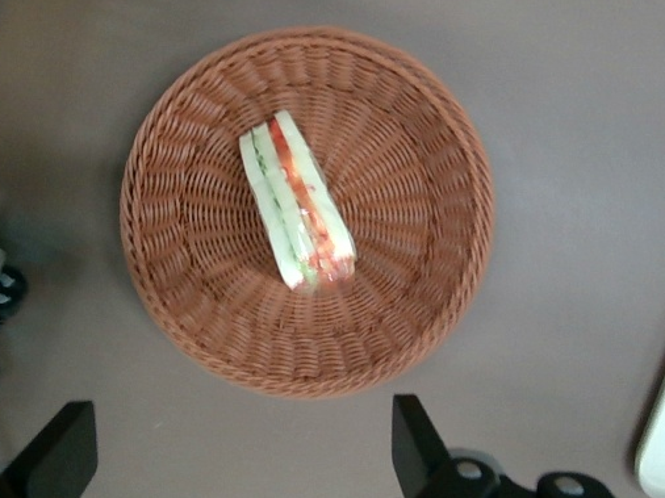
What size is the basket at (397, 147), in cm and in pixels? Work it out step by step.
Real size ≈ 29.2 cm
Opposite edges: (121, 212), (492, 212)
Size in pixels = 492 - 121 = 371 px
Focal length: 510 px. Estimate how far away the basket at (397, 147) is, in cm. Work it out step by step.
Distance from the camera = focal length · real size / size in pixels = 510 · 29.2 / 371 = 40.1 cm
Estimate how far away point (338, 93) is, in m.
0.432
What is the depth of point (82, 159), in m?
0.436
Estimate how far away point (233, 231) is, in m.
0.442
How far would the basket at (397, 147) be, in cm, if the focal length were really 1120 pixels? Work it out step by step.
Distance from the camera = focal length · real size / size in pixels = 1120 · 29.2 / 371 = 88.2 cm
